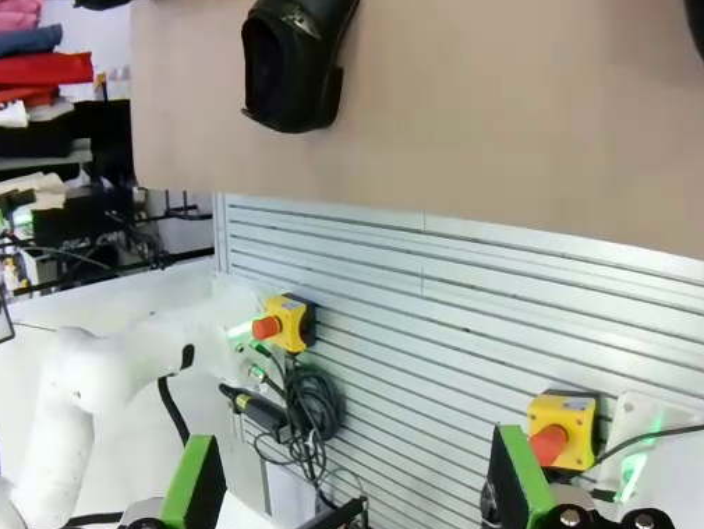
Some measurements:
Between pixel [503, 323] and pixel [105, 309], which is nearer the lens?
Answer:
pixel [503, 323]
Pixel [63, 101] closer than pixel [565, 70]? (yes/no)
Answer:
no
How far is pixel [63, 101] to pixel [565, 70] in metres?
Answer:
about 1.951 m
What is the depth value of pixel [515, 80] in metres?
Answer:
about 0.404 m
Please estimate how far pixel [685, 448] lies from pixel [105, 309]. In metres, please.
Answer:
about 1.110 m
Quick sanity check: pixel [685, 448] more than 0.28 m out from the camera? (yes/no)
Answer:
yes
